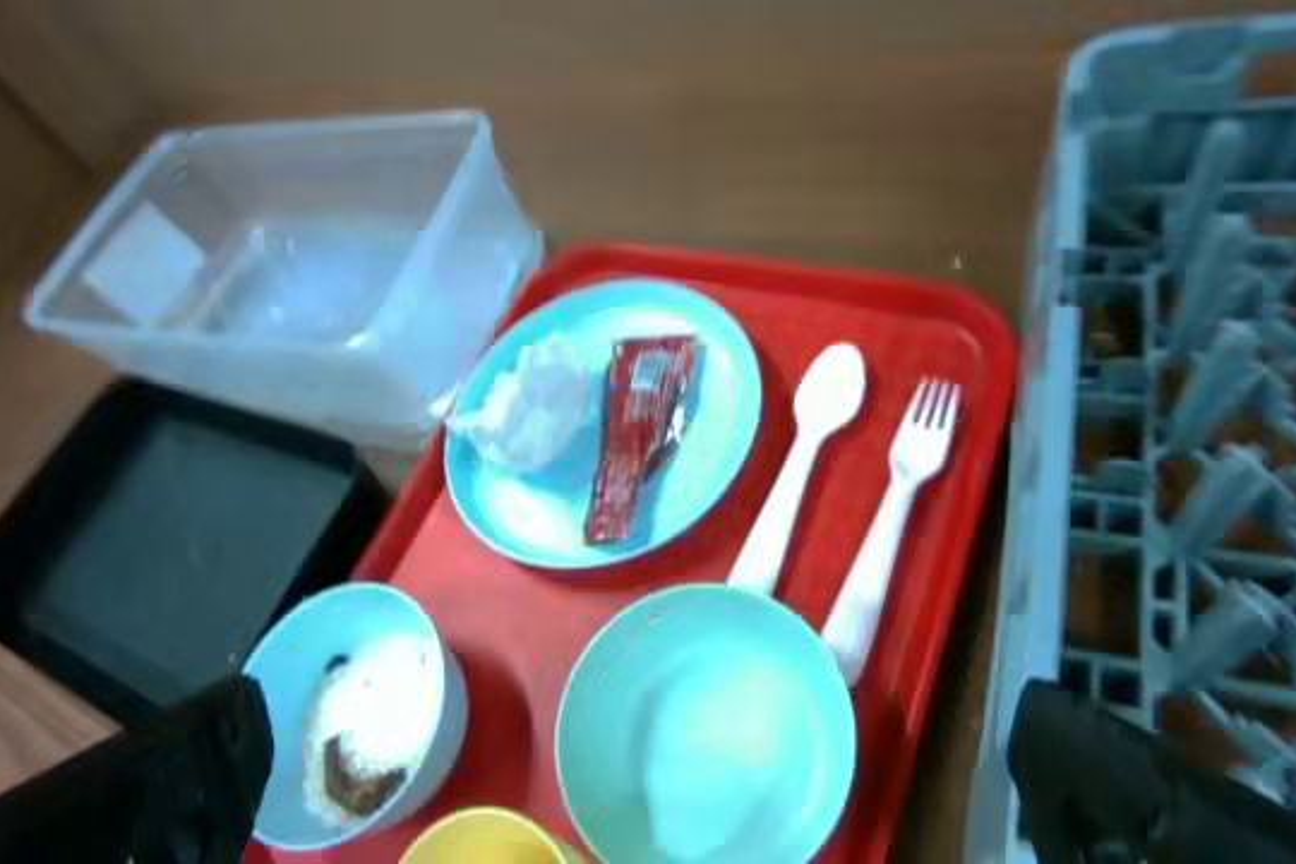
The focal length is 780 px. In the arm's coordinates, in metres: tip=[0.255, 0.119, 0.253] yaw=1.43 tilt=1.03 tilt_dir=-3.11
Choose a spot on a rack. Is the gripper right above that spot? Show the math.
Rack: at (1249, 481)
Going straight down, the gripper lands: below the image
Offset right in the image ≈ 0.164 m
Offset up in the image ≈ 0.111 m
Image right, in the arm's axes = (cos(yaw), sin(yaw)) = (cos(1.43), sin(1.43)) = (0.140, 0.990)
Image up, in the arm's axes = (-sin(yaw), cos(yaw)) = (-0.990, 0.140)
Move = offset right × image right + offset up × image up = 0.164 × (0.140, 0.990) + 0.111 × (-0.990, 0.140) = (-0.087, 0.178) m
New position = tip + move = (0.255, 0.119) + (-0.087, 0.178) = (0.168, 0.297) m
Distance to move = √((-0.087)² + 0.178²) = 0.198 m
Lined up (within 0.02 m)? 0.198 ≥ 0.02, so no
